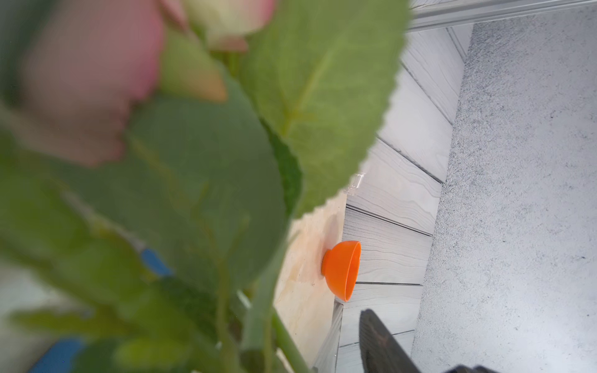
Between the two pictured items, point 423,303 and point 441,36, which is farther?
point 423,303

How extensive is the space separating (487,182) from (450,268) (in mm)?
264

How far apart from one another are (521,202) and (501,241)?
0.11 m

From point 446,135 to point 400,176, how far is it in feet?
0.71

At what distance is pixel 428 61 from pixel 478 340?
2.454 ft

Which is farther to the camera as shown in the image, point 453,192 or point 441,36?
point 453,192

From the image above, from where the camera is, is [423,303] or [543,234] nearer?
[543,234]

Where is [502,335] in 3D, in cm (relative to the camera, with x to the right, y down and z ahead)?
(55.2, 37.5, 57.0)

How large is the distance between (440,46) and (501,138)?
0.28m

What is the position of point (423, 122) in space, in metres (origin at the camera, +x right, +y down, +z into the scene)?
(0.334, -0.171, 0.571)

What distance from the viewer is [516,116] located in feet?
1.76

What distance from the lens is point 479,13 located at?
0.43m

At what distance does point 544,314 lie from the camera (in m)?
0.51

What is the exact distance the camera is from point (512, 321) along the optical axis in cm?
55.5

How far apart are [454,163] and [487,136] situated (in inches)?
3.87

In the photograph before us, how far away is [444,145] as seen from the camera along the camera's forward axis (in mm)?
638

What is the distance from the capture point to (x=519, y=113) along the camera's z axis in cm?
53.2

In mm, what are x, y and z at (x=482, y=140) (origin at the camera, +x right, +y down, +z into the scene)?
(510, -129, 585)

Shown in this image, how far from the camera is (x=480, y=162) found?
0.59m

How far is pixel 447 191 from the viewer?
2.102ft

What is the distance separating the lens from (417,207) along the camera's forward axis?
2.091ft
